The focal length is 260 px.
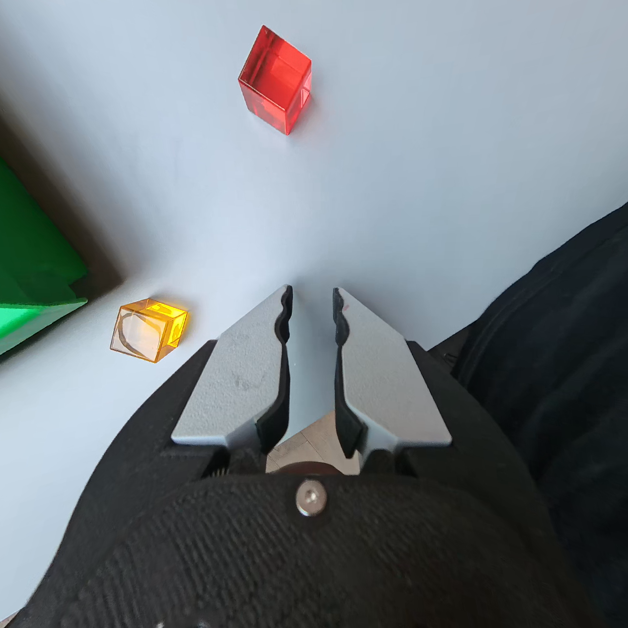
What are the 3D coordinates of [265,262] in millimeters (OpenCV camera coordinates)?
(-29, -31, 156)

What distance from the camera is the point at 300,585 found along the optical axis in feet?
0.131

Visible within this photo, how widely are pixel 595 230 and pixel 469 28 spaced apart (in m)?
0.132

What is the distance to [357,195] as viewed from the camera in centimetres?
15.1

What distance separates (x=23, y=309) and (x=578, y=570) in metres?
0.229

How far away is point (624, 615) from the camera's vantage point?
8.3 cm

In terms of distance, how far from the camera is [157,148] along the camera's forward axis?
14.0 centimetres

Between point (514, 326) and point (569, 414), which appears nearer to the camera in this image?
point (569, 414)

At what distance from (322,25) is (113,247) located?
16.0cm

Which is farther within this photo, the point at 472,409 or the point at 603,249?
the point at 603,249

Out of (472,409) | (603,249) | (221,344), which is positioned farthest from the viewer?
(603,249)

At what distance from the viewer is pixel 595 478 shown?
9.7cm

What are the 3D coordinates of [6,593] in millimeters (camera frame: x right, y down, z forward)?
(-229, 208, 196)

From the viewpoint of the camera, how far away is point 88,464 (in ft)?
0.581

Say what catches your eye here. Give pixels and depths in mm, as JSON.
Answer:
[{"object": "orange cube", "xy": [149, 329], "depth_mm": 136}, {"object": "green box", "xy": [30, 265], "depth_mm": 113}, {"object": "red cube", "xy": [275, 79], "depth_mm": 118}]

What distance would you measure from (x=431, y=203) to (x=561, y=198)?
79mm

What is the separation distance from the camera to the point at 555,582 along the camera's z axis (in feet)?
0.141

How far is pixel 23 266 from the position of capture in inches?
4.30
